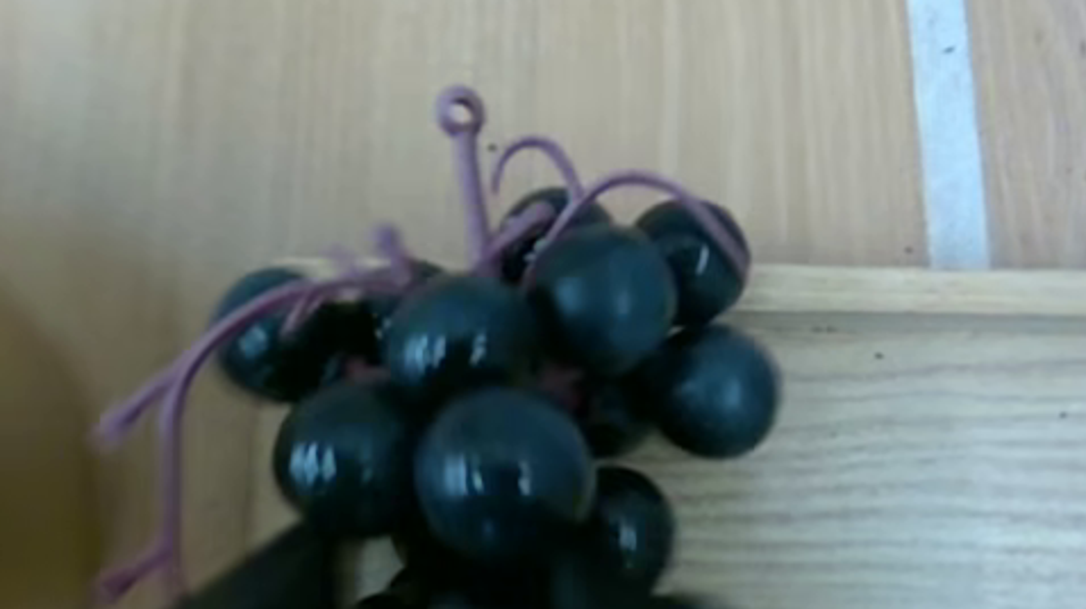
Prompt: How far does the grapes lie from the point of view of this shot? Report lengths in metres. Tell me briefly.
Response: Somewhere near 0.108 m.

Prompt: How wide is one of the grapes, for grasping purposes? Report lengths in metres. Tell me briefly.
Response: Approximately 0.020 m.

